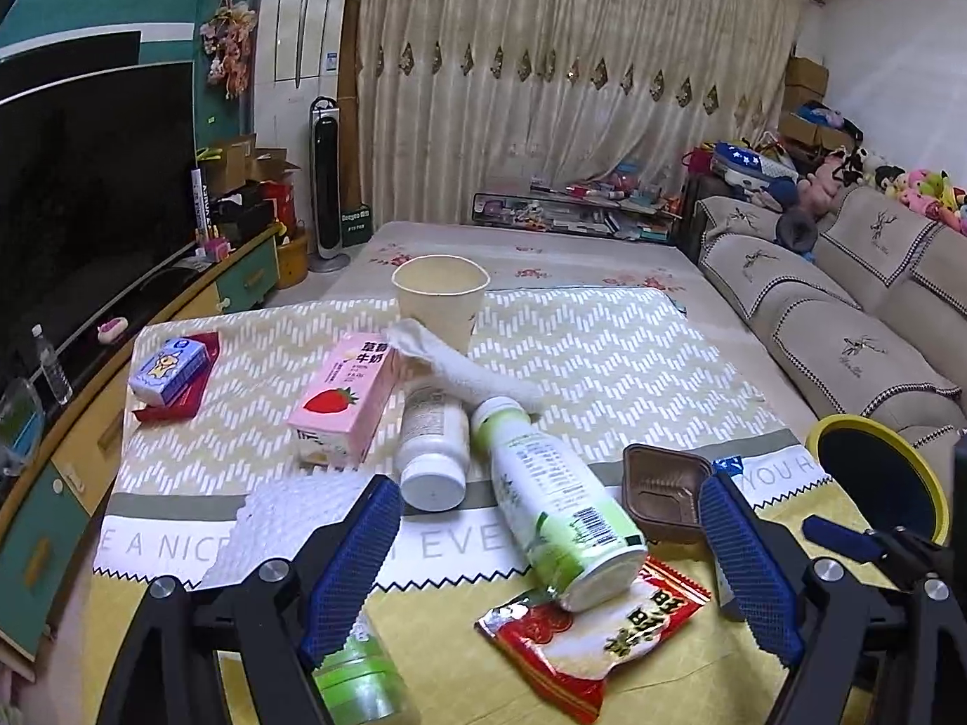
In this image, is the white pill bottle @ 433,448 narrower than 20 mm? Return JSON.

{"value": false}

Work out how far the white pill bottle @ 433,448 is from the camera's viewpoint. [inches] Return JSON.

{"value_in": 9.8}

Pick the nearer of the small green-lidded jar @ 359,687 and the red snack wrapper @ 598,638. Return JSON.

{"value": "small green-lidded jar"}

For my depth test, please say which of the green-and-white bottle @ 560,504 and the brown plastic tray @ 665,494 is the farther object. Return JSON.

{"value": "brown plastic tray"}

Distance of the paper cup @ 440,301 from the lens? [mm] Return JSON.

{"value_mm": 325}

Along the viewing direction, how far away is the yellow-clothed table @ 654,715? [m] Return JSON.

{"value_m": 0.164}

